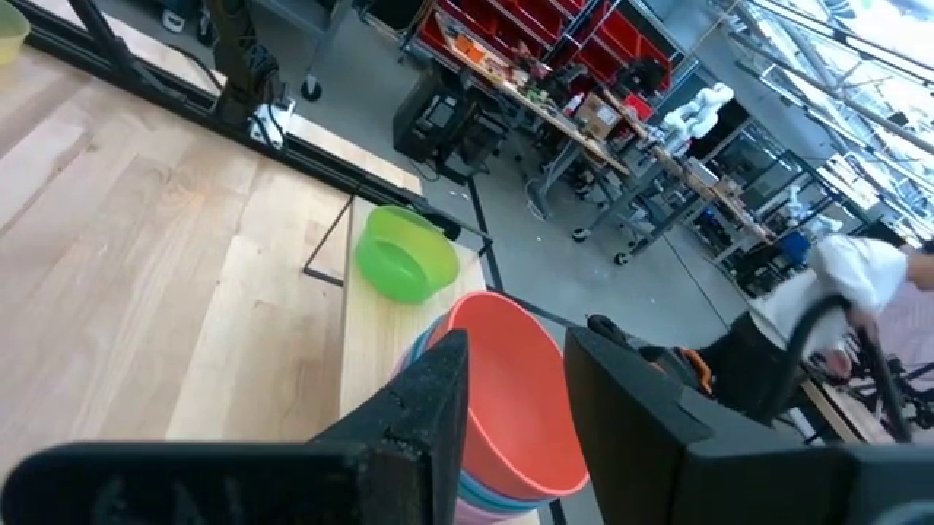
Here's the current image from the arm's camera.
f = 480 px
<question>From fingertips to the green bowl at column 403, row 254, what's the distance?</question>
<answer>422mm</answer>
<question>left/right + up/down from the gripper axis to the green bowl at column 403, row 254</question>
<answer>80mm to the left; 114mm down</answer>
